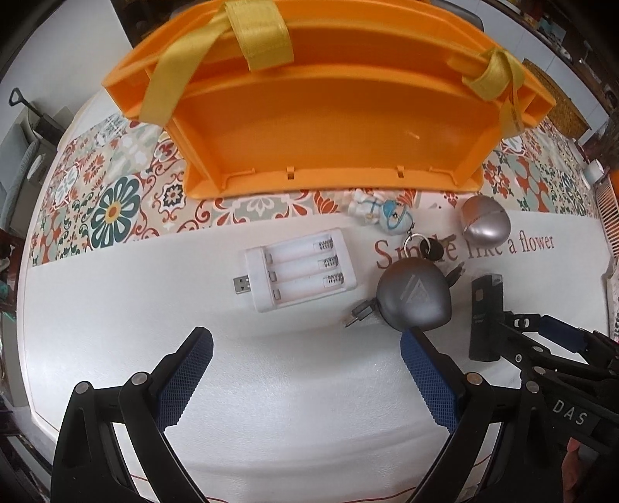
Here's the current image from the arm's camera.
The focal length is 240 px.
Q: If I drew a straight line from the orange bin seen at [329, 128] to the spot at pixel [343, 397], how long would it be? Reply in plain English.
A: The distance of the orange bin seen at [329, 128] from the spot at pixel [343, 397] is about 19.2 cm.
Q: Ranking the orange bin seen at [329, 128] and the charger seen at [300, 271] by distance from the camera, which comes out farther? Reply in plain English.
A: Of the two, the orange bin seen at [329, 128] and the charger seen at [300, 271], the farther is the charger.
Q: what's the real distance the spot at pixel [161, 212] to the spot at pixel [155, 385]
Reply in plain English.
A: A string stretched from the spot at pixel [161, 212] to the spot at pixel [155, 385] would measure 19.0 cm.
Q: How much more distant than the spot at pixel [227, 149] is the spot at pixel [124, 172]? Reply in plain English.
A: The spot at pixel [124, 172] sits deeper in the scene than the spot at pixel [227, 149], by 6.6 cm.
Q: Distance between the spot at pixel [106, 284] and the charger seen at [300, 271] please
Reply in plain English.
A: The direct distance between the spot at pixel [106, 284] and the charger seen at [300, 271] works out to 20.6 cm.
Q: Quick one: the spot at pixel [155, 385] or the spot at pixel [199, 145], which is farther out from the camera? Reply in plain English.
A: Ranking the spot at pixel [199, 145] and the spot at pixel [155, 385] by depth, the farther comes out as the spot at pixel [199, 145].
